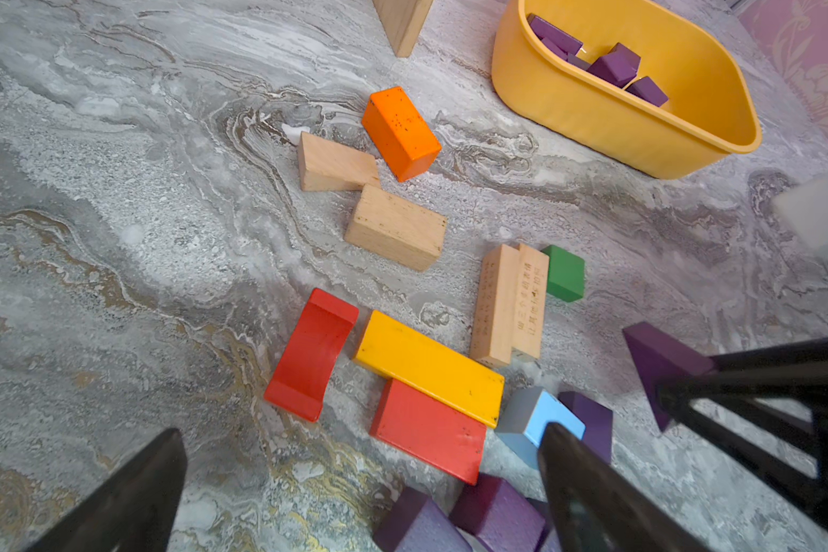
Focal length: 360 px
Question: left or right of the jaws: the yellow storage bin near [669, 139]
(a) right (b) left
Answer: a

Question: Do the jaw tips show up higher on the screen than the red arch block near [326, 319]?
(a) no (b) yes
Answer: a

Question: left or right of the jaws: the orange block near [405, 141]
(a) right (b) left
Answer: a

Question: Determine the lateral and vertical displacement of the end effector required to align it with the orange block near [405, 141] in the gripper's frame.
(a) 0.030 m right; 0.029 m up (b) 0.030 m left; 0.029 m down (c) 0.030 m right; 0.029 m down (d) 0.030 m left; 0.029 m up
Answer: a

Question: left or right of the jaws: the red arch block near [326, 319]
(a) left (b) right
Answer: a

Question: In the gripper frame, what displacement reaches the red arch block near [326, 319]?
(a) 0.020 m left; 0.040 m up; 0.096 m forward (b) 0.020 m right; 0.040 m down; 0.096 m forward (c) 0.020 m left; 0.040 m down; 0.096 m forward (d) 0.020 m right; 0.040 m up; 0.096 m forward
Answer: c

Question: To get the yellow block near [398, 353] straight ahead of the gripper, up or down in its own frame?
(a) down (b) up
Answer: a

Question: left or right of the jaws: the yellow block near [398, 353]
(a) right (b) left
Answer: a

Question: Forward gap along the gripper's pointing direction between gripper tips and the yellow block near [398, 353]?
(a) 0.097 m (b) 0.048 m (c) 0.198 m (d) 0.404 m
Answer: a

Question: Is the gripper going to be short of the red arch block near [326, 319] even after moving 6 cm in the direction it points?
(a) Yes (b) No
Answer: a

